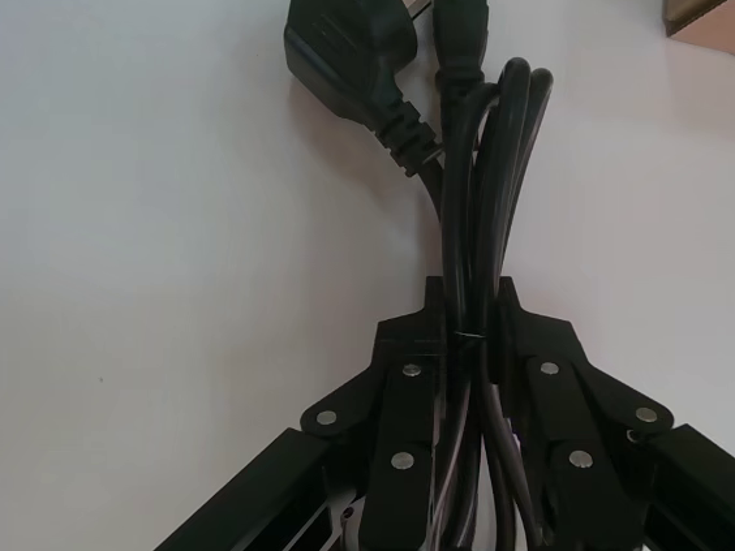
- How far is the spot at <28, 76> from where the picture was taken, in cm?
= 15.0
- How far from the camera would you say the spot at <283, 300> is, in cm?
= 15.9
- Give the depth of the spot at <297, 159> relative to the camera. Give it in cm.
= 16.2
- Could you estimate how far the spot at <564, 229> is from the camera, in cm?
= 17.6
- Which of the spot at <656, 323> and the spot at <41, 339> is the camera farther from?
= spot at <656, 323>
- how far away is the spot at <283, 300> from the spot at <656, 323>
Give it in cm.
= 12.3
